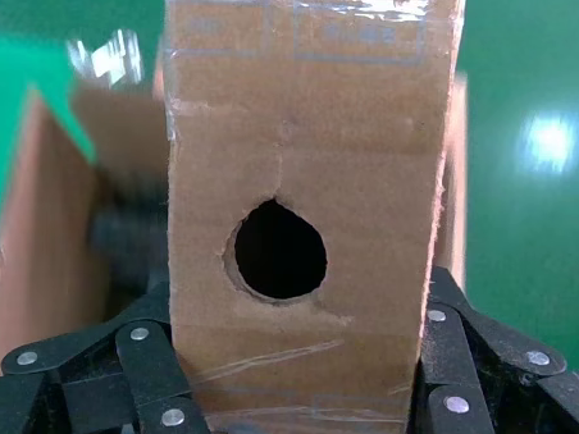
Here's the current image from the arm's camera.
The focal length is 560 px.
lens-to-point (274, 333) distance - 10.6 cm
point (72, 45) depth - 50.7 cm
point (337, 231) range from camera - 10.0 cm
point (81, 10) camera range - 51.3 cm
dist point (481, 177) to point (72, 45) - 39.1 cm
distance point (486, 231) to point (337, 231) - 44.7 cm
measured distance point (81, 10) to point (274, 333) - 49.5 cm
